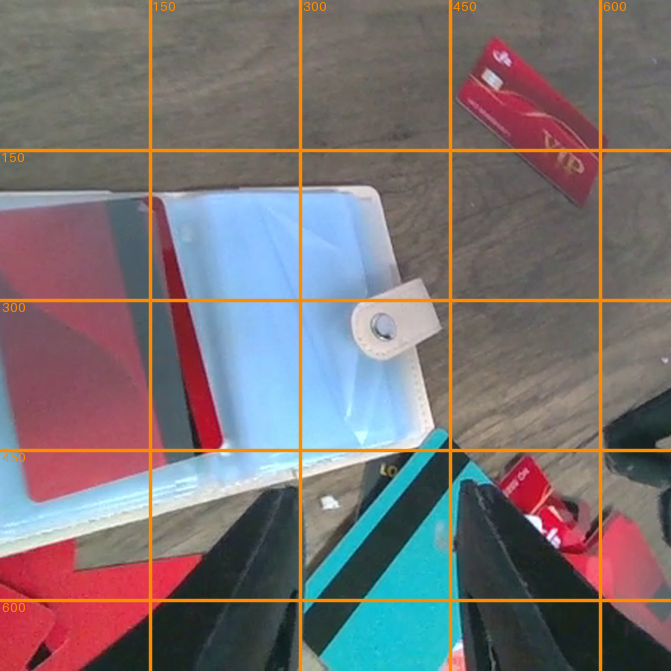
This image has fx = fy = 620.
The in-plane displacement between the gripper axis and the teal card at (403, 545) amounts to 0.8 centimetres right and 9.9 centimetres down.
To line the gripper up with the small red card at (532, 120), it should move 7.8 centimetres right and 2.2 centimetres up.
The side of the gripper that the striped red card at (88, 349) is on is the left.
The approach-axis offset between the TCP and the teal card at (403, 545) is 8.8 centimetres.
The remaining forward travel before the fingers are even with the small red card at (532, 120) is 25.2 centimetres.
